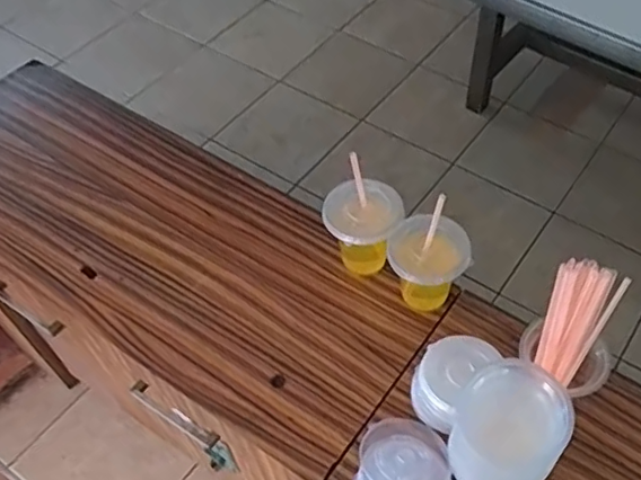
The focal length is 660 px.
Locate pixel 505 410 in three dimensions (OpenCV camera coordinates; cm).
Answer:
(15.1, 14.0, 52.1)

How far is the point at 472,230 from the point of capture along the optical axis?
5.299ft

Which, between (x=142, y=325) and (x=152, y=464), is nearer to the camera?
(x=142, y=325)

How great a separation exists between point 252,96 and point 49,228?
1.005m

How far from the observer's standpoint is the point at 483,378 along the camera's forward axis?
0.523 meters

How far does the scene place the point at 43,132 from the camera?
97.7 centimetres

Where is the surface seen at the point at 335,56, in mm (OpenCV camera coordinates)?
(49, -543, 1976)

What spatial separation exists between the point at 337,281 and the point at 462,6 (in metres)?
1.564

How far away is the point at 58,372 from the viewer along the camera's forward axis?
1.328 metres

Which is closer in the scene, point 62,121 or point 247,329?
point 247,329

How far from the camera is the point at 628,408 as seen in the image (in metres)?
0.673

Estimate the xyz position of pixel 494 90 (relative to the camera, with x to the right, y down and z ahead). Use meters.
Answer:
(0.490, -0.419, 1.818)

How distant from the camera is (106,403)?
1348 millimetres

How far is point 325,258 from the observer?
83.2 cm

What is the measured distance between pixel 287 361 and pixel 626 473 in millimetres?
385

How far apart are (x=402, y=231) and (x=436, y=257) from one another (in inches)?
1.89

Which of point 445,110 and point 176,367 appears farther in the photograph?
point 445,110

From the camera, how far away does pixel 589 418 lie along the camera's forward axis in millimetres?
672

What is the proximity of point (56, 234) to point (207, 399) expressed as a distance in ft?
1.028

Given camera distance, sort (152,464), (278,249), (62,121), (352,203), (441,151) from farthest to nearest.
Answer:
(441,151)
(152,464)
(62,121)
(278,249)
(352,203)

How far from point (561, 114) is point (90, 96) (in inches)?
50.70

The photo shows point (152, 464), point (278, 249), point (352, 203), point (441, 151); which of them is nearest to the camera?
point (352, 203)

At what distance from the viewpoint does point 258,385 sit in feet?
2.430
